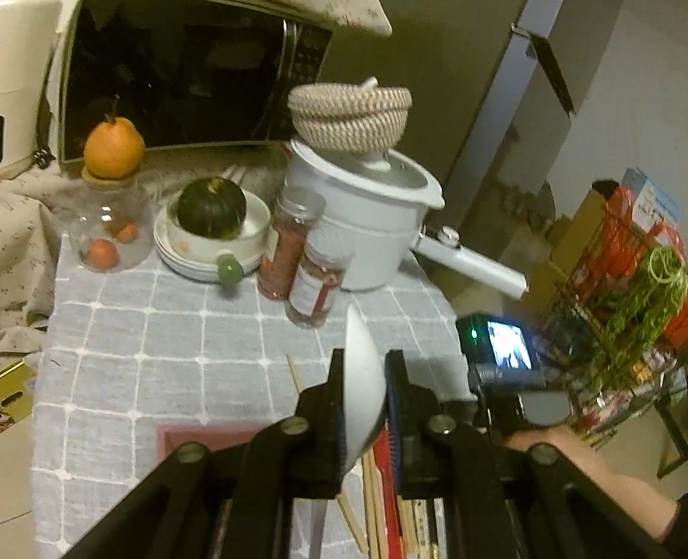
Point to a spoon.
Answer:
[361,398]

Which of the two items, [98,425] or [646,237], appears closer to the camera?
[98,425]

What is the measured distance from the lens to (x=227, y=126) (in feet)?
1.62

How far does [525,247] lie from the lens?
1975 mm

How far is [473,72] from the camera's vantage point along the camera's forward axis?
20.41 inches

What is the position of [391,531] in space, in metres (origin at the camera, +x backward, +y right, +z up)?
(-0.241, 0.039, -0.229)

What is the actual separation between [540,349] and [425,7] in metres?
0.78

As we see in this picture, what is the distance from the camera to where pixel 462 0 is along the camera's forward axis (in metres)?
0.47

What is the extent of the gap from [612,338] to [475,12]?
63.8 cm

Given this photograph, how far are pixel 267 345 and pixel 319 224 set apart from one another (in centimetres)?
15.5

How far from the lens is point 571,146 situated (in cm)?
212.9

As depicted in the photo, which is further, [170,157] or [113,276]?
[170,157]

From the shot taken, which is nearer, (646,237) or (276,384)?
(276,384)

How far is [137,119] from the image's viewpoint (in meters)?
0.37

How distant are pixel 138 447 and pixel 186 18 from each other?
1.664ft

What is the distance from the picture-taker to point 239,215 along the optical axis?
1.402 feet

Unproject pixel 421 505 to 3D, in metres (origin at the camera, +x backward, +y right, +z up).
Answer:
(-0.272, 0.072, -0.223)

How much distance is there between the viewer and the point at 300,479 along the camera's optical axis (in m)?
0.07
